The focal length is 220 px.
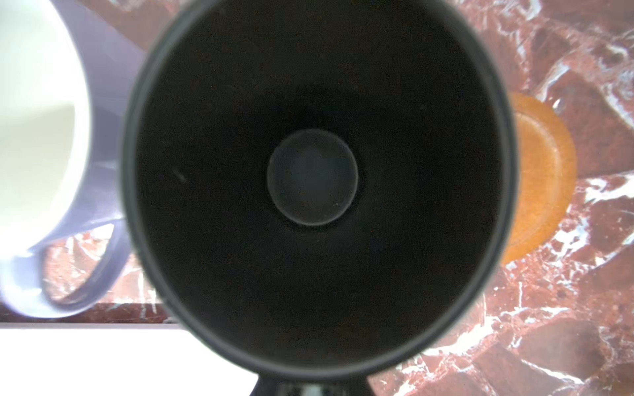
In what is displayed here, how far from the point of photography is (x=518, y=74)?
0.151 metres

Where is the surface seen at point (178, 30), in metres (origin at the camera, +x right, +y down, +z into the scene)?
(-0.028, -0.034, 0.047)

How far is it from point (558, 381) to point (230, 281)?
28.2 cm

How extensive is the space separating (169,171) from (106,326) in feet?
0.580

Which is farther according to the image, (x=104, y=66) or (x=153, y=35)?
(x=153, y=35)

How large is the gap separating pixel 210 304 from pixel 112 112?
63 millimetres

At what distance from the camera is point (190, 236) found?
0.220 ft

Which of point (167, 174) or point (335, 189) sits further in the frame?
point (335, 189)

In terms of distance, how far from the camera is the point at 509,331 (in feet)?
0.580

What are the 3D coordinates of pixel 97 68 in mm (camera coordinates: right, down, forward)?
(-63, -36, 66)

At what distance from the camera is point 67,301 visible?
0.100 meters

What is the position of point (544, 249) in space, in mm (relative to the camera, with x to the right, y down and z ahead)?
(178, 35, 168)

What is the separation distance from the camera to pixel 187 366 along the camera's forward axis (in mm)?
173

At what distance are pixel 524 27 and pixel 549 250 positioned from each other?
14.9cm

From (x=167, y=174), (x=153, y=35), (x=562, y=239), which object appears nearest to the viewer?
(x=167, y=174)

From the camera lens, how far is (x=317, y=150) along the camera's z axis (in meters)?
0.143

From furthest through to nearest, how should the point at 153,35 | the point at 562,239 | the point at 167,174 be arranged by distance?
the point at 562,239, the point at 153,35, the point at 167,174

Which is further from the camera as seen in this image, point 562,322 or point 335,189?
point 562,322

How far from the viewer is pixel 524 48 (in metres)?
0.148

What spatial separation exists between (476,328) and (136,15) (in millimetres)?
320

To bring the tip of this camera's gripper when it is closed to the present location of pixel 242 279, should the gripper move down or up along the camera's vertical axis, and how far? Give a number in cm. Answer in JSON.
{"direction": "up", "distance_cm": 2.5}

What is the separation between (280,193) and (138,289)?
13.1 centimetres

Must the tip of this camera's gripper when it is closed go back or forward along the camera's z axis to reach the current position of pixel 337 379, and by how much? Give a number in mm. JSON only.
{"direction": "back", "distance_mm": 41}

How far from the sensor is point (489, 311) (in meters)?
0.174

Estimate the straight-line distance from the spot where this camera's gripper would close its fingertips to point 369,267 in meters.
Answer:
0.035

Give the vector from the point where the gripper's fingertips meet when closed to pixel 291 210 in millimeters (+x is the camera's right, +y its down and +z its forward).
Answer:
(-13, -44, 52)

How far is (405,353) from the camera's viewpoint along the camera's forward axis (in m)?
0.053
